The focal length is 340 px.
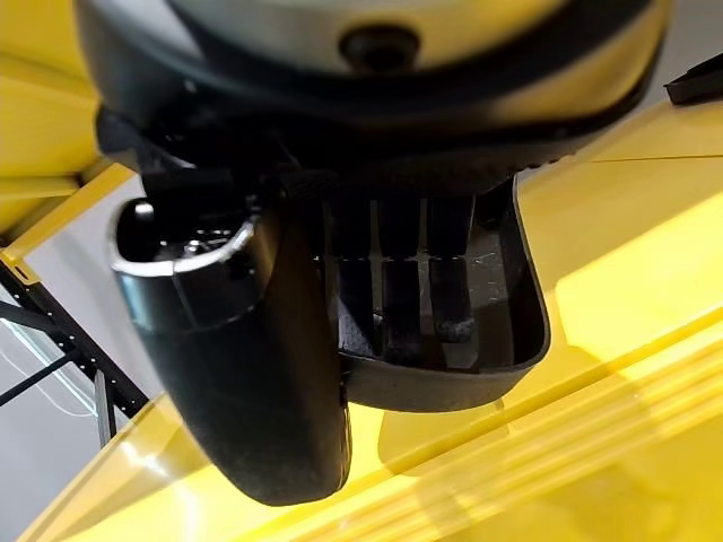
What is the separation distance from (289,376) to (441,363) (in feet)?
0.170

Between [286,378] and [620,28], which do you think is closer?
[620,28]

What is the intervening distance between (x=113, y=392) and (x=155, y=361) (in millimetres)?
851

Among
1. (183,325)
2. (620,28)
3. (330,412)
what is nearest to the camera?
(620,28)

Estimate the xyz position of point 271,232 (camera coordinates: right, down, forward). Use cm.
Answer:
(-1.6, -0.9, 6.1)

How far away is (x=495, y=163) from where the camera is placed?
0.206 feet

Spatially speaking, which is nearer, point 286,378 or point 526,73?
point 526,73

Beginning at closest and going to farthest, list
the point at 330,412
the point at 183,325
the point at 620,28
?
the point at 620,28
the point at 183,325
the point at 330,412

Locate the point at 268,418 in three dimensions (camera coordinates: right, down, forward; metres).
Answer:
(-0.020, 0.030, 0.074)

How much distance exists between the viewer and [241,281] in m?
0.061

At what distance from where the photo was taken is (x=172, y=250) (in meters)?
0.061

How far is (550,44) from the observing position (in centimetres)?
4.3

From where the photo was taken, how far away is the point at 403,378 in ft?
0.320

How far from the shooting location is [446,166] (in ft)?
0.211

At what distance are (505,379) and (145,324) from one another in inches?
4.01

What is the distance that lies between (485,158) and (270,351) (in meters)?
0.055

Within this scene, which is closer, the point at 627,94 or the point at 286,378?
the point at 627,94

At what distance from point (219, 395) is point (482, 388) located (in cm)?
8.0

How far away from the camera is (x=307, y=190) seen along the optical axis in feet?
0.226

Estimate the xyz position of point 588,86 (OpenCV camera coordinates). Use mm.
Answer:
(31, -26, 46)

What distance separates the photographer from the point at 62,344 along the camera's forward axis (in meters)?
0.698

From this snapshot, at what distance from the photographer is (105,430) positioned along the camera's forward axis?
2.172 feet
